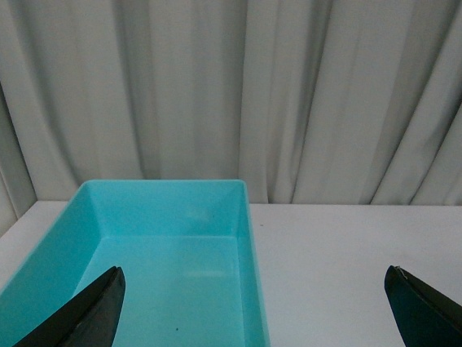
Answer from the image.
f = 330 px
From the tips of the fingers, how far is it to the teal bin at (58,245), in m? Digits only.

0.360

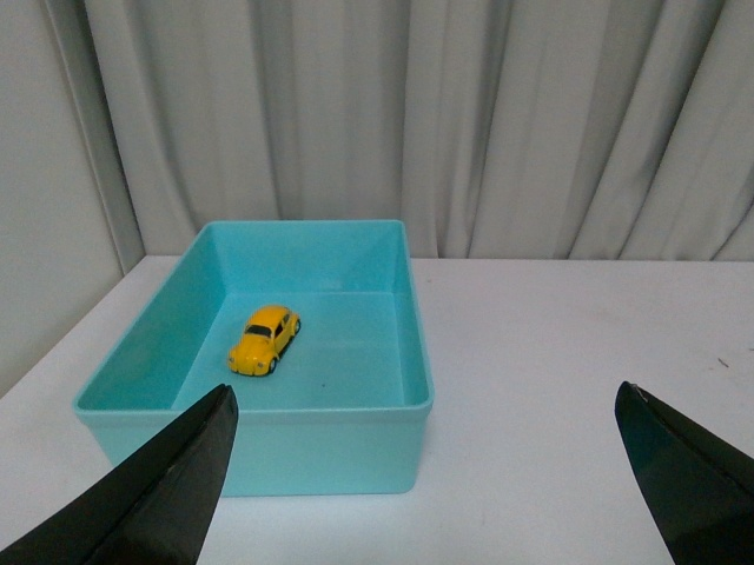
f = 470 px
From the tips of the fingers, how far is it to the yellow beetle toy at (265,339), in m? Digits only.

0.380

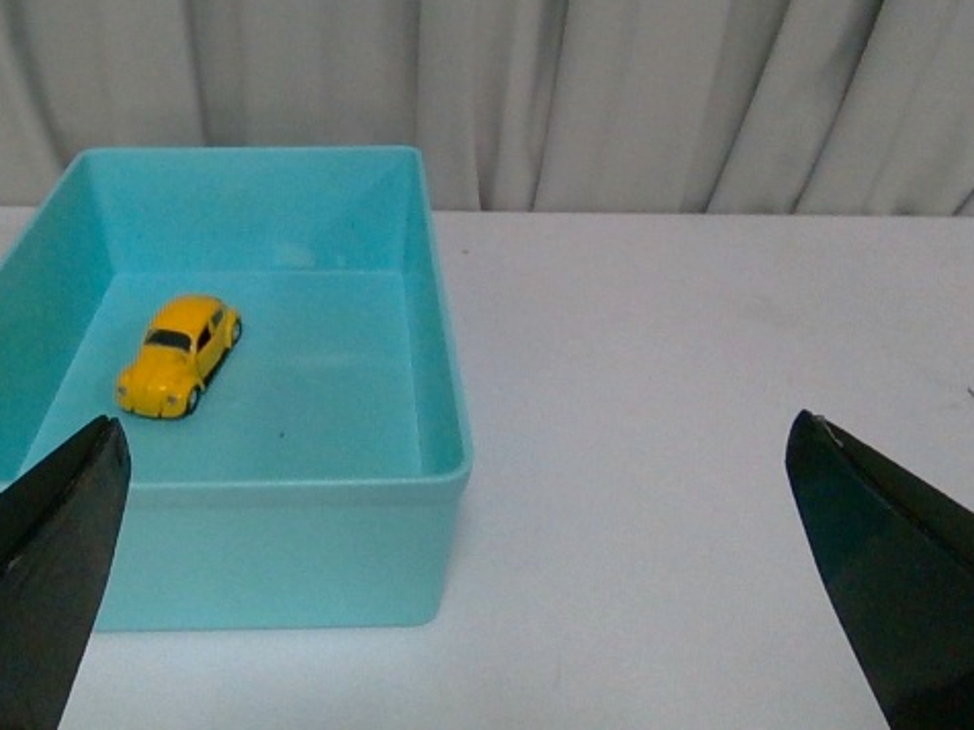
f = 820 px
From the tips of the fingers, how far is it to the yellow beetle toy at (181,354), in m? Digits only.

0.377

